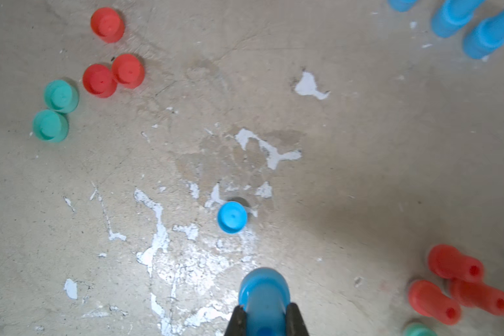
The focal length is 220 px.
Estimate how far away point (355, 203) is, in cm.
19.7
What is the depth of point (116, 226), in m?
0.198
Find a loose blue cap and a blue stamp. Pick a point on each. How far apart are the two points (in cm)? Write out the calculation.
Loose blue cap: pixel (232, 216), depth: about 19.5 cm
Blue stamp: pixel (263, 291), depth: about 9.9 cm
Offset in the image plane: about 3.4 cm
Depth offset = 19.5 - 9.9 = 9.6 cm
Straight-line distance = sqrt(offset in the image plane^2 + depth offset^2) = sqrt(3.4^2 + 9.6^2) = 10.2 cm
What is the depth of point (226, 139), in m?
0.200
